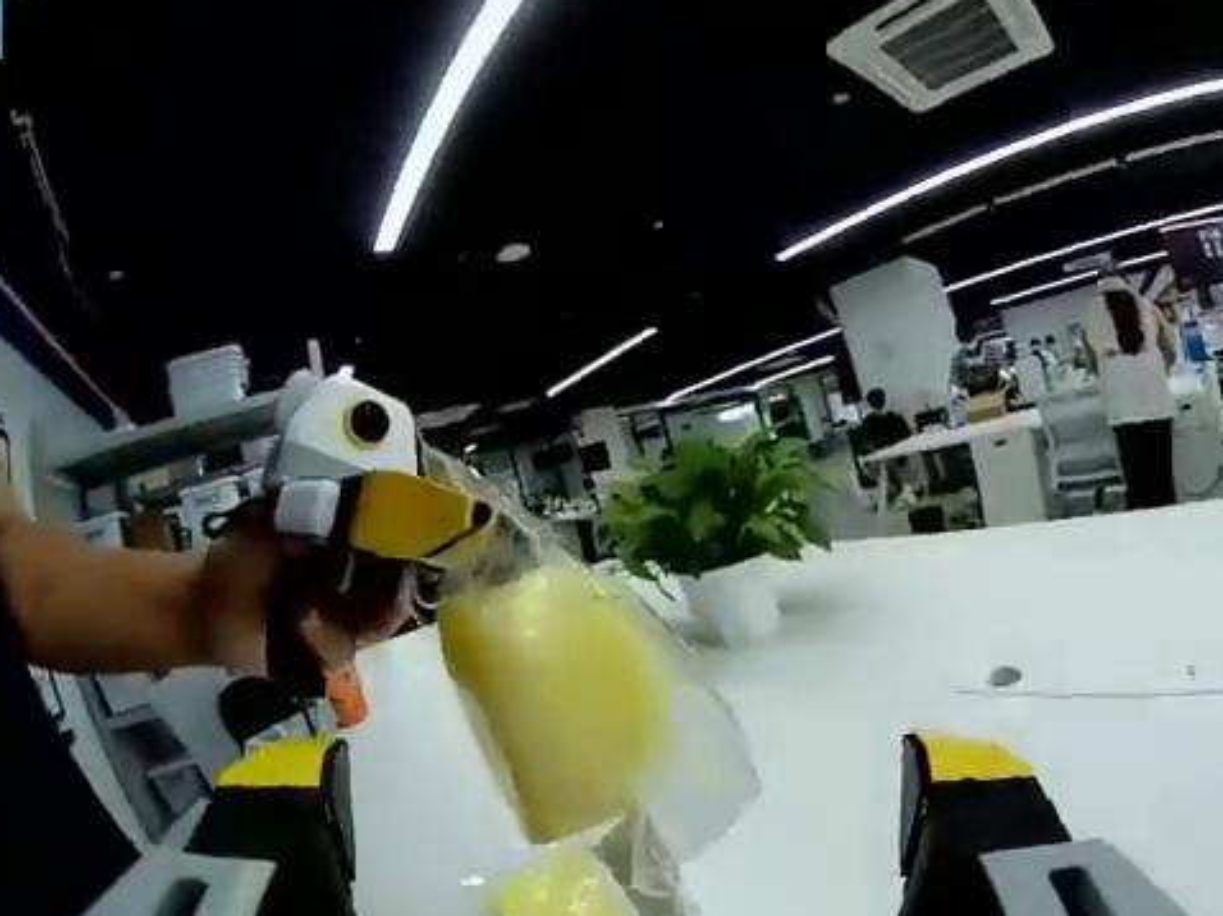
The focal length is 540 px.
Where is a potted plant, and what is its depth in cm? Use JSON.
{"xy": [715, 510], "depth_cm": 75.4}
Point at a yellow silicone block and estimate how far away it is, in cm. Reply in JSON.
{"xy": [561, 907], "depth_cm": 28.4}
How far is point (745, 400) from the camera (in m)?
5.467
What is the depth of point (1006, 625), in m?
0.527
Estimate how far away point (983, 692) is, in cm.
42.7
